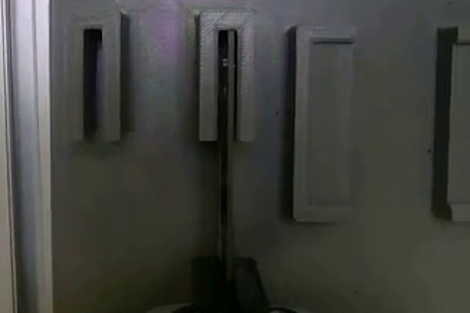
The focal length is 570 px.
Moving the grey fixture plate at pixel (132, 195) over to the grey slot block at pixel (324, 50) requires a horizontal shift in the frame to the right.
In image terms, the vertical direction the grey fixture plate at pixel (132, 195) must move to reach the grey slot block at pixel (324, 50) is up.
